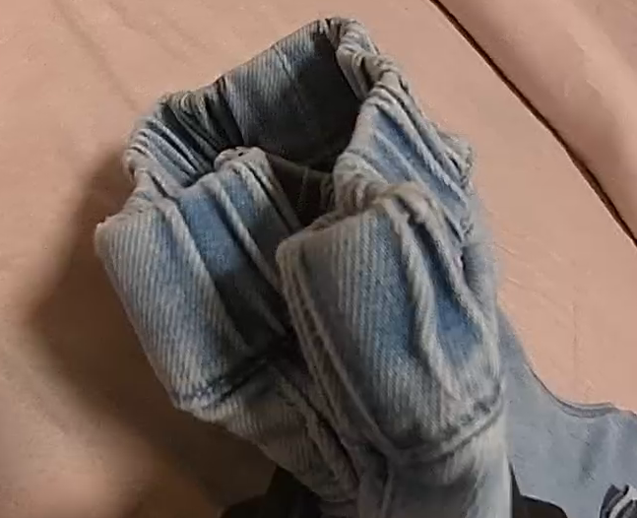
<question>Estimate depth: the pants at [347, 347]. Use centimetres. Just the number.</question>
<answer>7.6</answer>
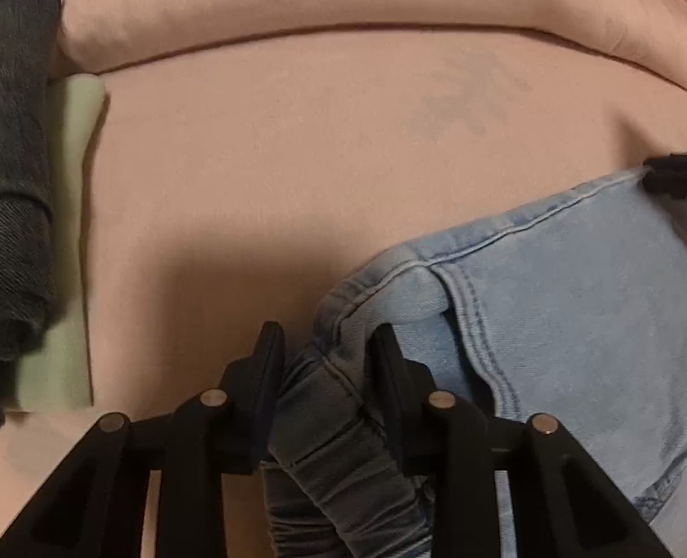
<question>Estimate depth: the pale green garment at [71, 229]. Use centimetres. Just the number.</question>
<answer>11.8</answer>
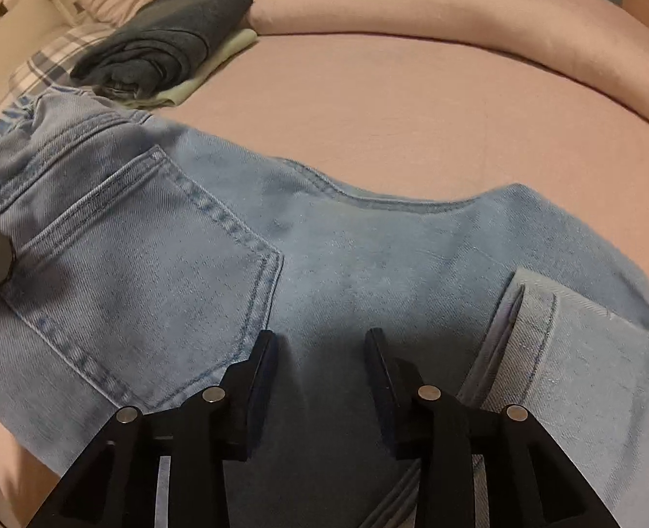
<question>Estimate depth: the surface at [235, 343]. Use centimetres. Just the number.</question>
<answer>11.6</answer>
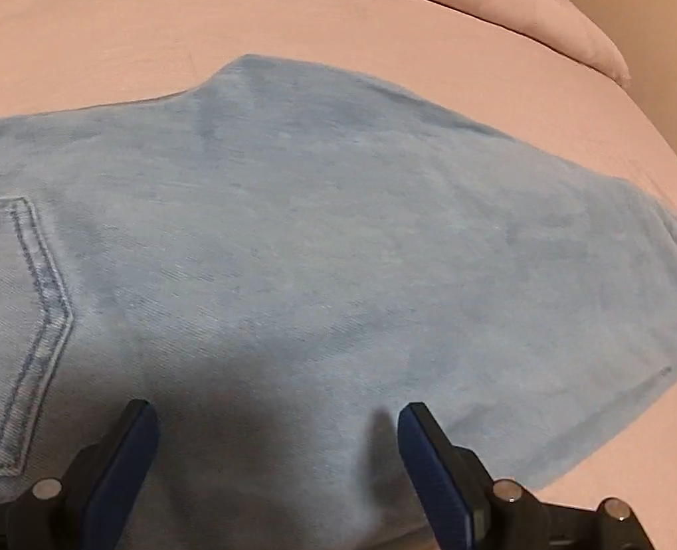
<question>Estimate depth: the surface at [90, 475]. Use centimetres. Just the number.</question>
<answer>6.9</answer>
